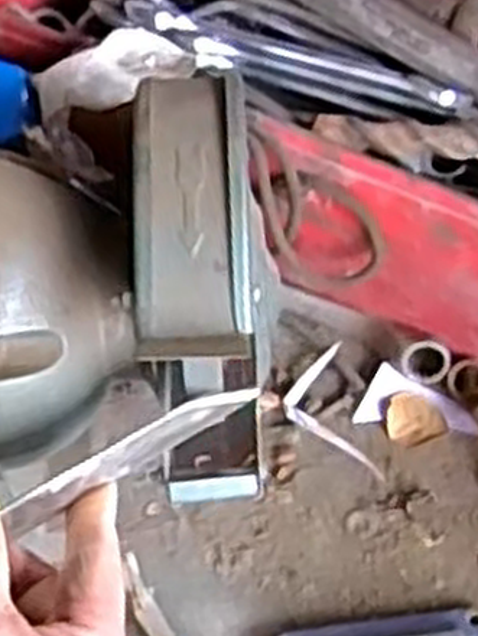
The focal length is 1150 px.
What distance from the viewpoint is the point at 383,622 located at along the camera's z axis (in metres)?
0.55

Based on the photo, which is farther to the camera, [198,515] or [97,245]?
[198,515]

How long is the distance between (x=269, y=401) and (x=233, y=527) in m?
0.07

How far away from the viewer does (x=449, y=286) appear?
58.5 cm

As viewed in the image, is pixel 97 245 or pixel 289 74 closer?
pixel 97 245

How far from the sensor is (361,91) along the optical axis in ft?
1.97

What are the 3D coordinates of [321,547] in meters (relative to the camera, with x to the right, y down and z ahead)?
(0.042, 0.117, 0.581)

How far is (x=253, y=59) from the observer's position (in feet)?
1.98

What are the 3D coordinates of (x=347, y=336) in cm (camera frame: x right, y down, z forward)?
(6.0, 1.1, 63.7)

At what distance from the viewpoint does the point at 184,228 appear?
0.41 m

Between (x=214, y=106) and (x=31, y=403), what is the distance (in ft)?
0.44

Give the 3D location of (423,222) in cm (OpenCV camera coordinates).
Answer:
(8.8, -4.5, 55.0)

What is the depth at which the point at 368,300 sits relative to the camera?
626 millimetres

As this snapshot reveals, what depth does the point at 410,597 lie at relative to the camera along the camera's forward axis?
563 millimetres

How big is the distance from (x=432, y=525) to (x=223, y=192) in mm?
252

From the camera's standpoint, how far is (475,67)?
0.60m

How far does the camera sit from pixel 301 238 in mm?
599

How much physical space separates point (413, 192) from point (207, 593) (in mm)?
222

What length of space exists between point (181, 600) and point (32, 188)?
22.7cm

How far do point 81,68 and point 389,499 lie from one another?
0.867 ft
